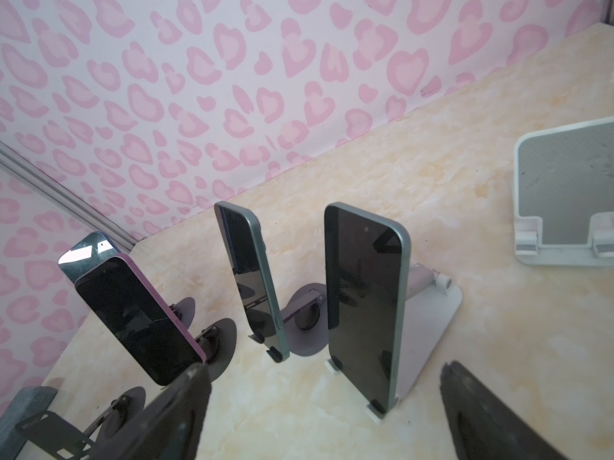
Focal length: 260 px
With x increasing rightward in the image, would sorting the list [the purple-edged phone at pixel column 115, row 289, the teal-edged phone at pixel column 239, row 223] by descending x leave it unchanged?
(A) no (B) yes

(A) no

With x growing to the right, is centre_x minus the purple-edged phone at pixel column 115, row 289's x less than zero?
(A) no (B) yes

(A) no

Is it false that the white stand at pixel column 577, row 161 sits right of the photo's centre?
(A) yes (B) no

(B) no

